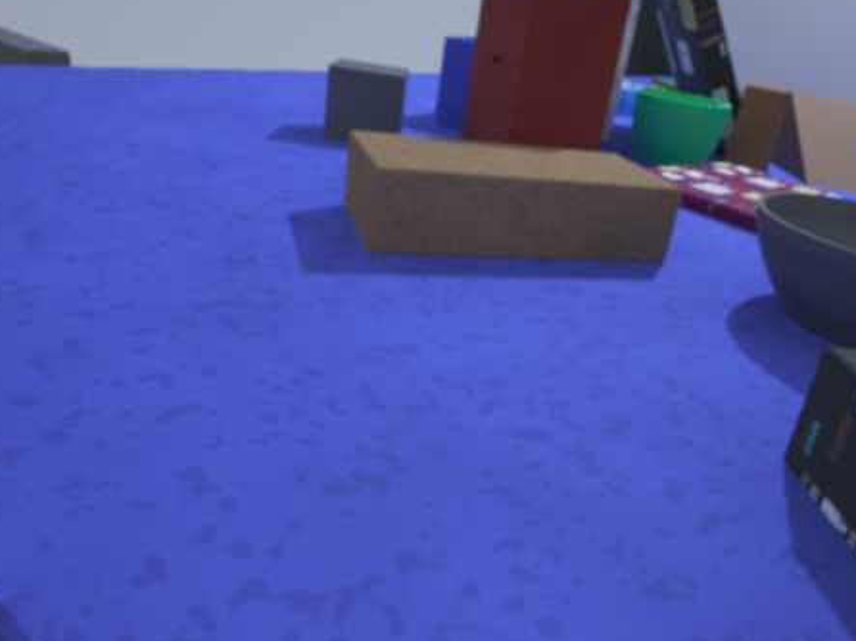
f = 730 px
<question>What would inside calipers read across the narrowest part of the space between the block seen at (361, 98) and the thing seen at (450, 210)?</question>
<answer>~118 millimeters</answer>
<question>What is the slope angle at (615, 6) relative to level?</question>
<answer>~90 deg</answer>
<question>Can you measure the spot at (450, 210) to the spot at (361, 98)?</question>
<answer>~187 millimeters</answer>
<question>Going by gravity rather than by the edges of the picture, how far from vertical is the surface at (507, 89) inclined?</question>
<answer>~1 deg</answer>
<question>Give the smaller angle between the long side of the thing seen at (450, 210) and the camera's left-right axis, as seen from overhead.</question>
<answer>~15 deg</answer>
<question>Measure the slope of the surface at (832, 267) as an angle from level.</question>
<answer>~72 deg</answer>
